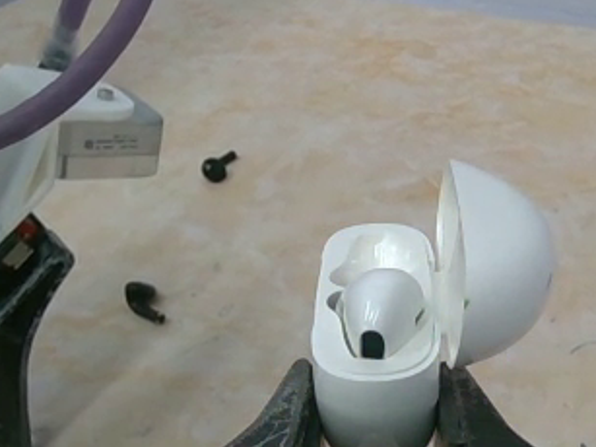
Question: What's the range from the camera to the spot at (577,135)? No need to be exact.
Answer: about 0.49 meters

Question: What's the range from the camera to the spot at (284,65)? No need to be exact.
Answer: about 0.63 meters

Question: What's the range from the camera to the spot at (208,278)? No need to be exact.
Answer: about 0.44 meters

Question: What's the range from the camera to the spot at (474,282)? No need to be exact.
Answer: about 0.11 meters

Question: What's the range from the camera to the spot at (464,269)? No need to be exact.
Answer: about 0.11 meters

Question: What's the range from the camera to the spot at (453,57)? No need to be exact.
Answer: about 0.60 meters

